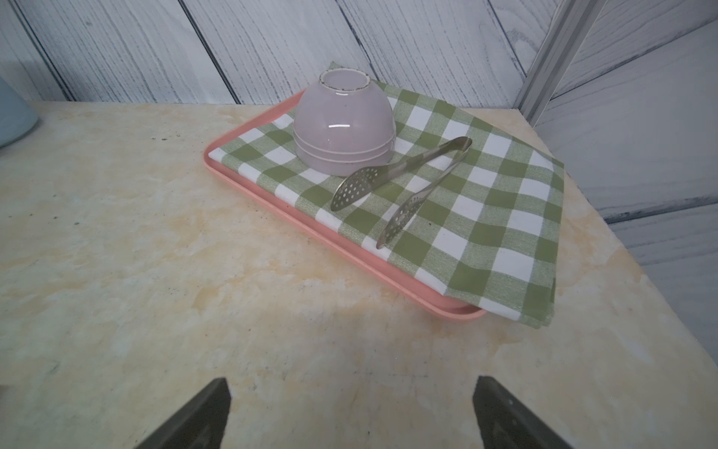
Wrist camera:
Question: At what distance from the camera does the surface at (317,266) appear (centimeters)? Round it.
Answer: 20 centimeters.

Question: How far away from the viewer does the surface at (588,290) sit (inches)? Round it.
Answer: 8 inches.

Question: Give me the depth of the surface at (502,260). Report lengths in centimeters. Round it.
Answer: 18 centimeters.

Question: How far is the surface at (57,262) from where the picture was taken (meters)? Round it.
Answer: 0.19 meters.

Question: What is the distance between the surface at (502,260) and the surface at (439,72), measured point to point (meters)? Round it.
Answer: 0.28 meters.

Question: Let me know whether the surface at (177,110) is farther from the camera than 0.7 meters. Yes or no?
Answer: No.

